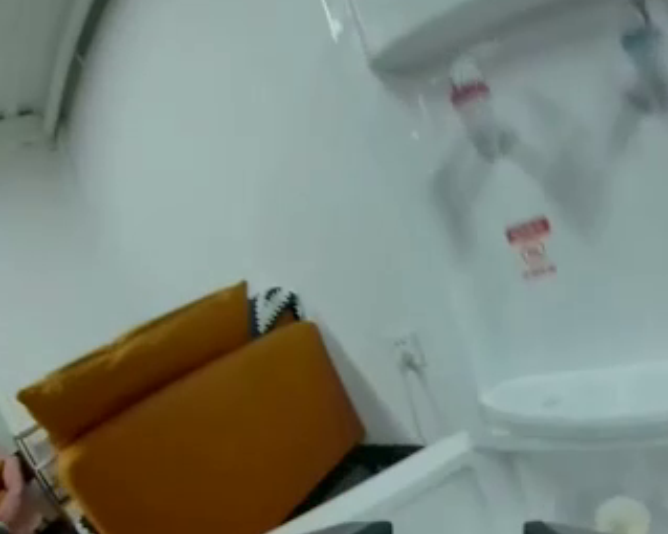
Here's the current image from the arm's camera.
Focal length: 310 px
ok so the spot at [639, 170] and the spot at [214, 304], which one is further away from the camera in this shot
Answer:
the spot at [214, 304]
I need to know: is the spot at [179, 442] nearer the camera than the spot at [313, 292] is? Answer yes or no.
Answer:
yes
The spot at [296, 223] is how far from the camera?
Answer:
~88.2 centimeters
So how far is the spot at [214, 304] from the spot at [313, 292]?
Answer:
~25.4 centimeters
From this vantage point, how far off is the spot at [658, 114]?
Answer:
~13.5 centimeters
